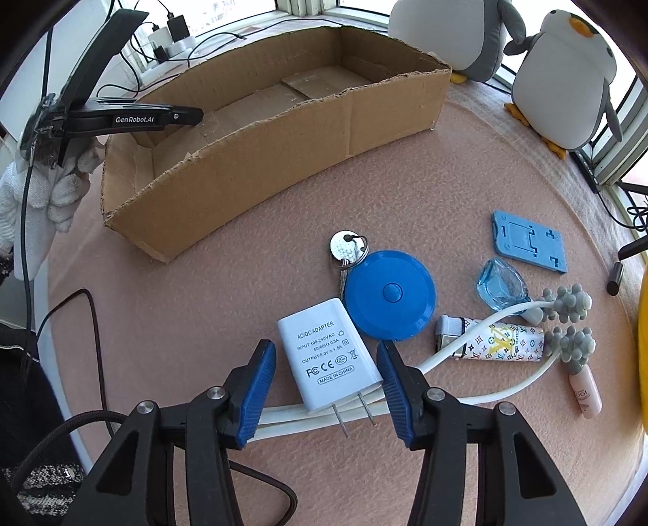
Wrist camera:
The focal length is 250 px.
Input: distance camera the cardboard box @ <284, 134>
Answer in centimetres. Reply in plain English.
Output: In camera coordinates, the cardboard box @ <284, 134> has a depth of 11.4cm.
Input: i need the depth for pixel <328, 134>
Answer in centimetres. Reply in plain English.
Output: Along the camera's viewing axis, pixel <328, 134> is 13.1cm out.
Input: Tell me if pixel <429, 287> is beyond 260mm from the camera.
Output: no
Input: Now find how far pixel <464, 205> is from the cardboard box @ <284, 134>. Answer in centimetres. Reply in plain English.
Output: The segment joining the cardboard box @ <284, 134> and pixel <464, 205> has a length of 13.2cm.
